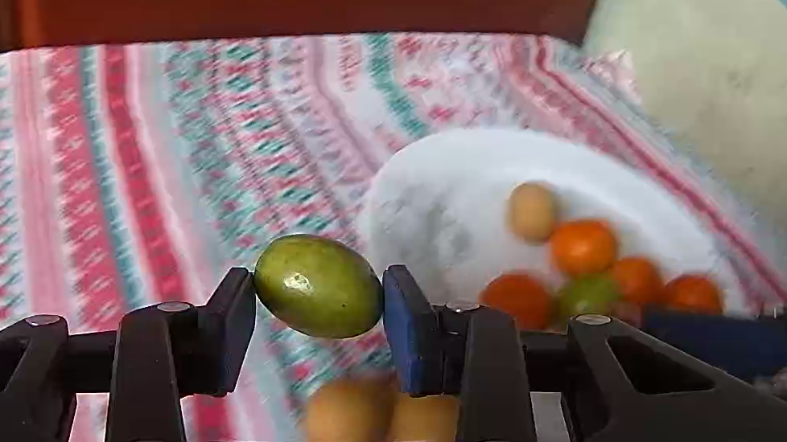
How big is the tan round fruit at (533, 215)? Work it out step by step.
True span ≈ 2.9 cm
Edges: (533, 182), (533, 243)
Apparent span = 243 - 182 = 61 px
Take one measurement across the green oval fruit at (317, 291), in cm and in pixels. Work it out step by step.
True span ≈ 2.5 cm
Edges: (309, 335), (328, 239)
Apparent span = √((328 - 309)² + (335 - 239)²) = 98 px
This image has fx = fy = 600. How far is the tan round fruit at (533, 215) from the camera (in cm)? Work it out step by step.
Depth = focal length × true span / apparent span = 600 × 2.9 / 61 = 28.5 cm
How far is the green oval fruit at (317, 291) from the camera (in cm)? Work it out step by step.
Depth = focal length × true span / apparent span = 600 × 2.5 / 98 = 15.3 cm
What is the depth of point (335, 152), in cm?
31.4
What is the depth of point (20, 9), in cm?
27.5
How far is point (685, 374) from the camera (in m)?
0.074
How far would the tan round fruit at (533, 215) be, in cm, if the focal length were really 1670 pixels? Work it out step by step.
Depth = focal length × true span / apparent span = 1670 × 2.9 / 61 = 79.4 cm
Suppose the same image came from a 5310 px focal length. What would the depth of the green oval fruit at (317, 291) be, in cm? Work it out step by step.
Depth = focal length × true span / apparent span = 5310 × 2.5 / 98 = 135.5 cm
